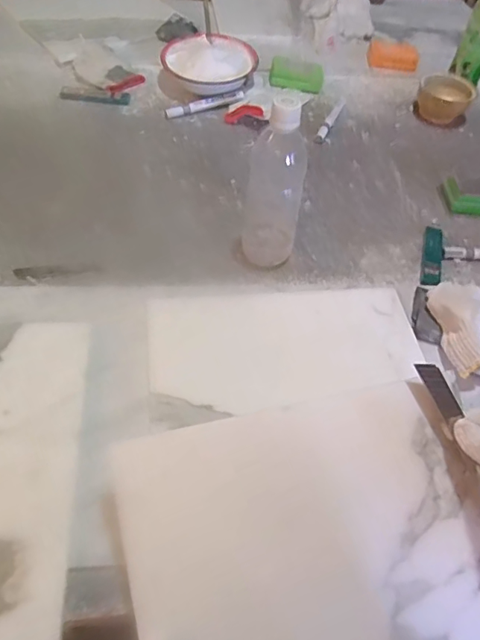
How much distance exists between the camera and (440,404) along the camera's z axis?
1.397 feet

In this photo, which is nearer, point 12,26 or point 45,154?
point 45,154

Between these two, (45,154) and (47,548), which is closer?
(47,548)

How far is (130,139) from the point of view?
0.770 m

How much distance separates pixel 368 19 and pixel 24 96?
714 mm

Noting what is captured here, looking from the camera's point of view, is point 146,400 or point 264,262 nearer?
point 146,400

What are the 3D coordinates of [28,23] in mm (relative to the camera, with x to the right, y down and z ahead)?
(-398, -558, 939)

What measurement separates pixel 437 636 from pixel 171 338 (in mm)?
359

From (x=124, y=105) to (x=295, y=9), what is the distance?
52.5 cm

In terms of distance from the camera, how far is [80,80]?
847 millimetres

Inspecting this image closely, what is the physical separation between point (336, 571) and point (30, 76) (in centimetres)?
87.7

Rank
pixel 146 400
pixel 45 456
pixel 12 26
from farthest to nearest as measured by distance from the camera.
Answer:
pixel 12 26 > pixel 146 400 > pixel 45 456

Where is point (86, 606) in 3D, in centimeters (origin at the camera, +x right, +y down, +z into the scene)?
(-12.3, 22.9, 39.9)

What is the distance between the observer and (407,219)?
2.400ft

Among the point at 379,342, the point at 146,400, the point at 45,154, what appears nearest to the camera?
the point at 146,400

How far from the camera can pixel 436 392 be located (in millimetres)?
424

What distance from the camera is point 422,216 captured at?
2.420ft

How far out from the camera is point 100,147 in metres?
0.754

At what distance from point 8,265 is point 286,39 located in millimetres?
721

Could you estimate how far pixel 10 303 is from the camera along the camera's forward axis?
1.815 ft

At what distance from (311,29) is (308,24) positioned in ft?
0.085

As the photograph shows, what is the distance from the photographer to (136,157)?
0.750 meters

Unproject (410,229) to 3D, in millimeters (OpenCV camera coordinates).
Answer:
(244, -130, 713)
